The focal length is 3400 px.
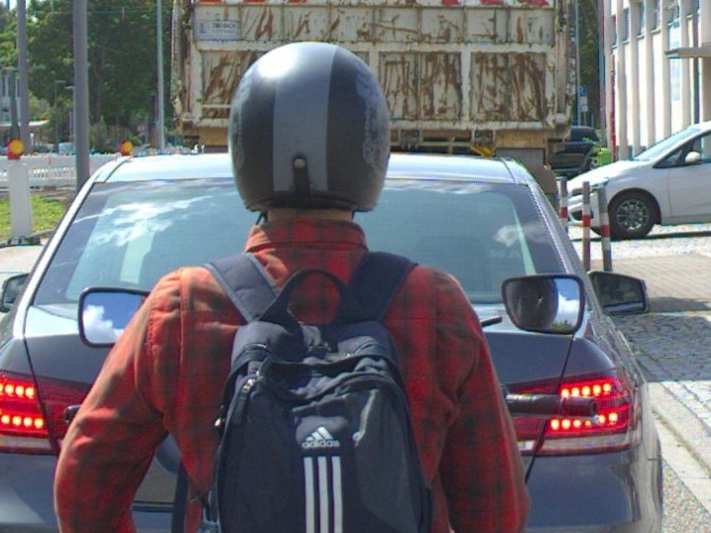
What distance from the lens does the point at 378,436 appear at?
182 inches

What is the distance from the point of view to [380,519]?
4.59 m

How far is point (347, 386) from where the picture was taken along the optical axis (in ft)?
15.6

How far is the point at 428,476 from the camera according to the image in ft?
15.7

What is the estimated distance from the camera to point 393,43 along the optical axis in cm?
2154

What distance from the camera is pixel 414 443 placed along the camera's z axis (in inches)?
182

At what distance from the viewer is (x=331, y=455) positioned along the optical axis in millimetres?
4644

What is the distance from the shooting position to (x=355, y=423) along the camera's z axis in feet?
15.2
